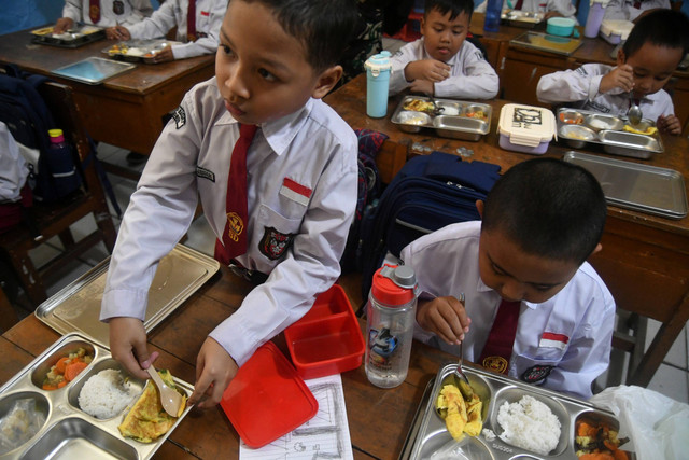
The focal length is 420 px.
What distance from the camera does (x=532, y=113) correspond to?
6.09 feet

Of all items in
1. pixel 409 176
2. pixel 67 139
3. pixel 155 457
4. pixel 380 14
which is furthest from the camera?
pixel 380 14

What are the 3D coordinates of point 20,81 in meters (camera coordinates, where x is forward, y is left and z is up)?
(1.80, 1.37, 0.63)

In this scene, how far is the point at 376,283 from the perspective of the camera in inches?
31.6

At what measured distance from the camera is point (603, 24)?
3.14 m

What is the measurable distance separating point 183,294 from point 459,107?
1541 mm

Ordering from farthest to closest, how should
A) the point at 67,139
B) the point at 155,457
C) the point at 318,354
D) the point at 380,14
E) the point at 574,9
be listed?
the point at 574,9 > the point at 380,14 > the point at 67,139 > the point at 318,354 > the point at 155,457

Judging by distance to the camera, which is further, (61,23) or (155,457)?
(61,23)

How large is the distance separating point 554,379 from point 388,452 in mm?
599

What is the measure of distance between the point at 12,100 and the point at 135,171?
3.63ft

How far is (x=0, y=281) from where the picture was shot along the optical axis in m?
2.29

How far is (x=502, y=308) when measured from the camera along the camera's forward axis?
1.06m

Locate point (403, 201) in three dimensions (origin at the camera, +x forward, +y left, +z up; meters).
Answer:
(1.35, -0.19, 0.09)

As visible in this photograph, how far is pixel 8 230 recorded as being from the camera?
1.87m

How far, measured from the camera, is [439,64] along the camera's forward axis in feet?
6.94

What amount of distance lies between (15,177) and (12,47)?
2.00 metres

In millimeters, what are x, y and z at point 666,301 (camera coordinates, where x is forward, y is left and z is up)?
(1604, -1217, -268)

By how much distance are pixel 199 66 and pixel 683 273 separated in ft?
9.12

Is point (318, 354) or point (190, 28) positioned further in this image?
point (190, 28)

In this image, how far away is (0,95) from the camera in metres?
1.85

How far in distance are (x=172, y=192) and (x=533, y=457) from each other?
3.21 feet

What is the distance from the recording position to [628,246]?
155 centimetres

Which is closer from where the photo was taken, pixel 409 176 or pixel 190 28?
pixel 409 176
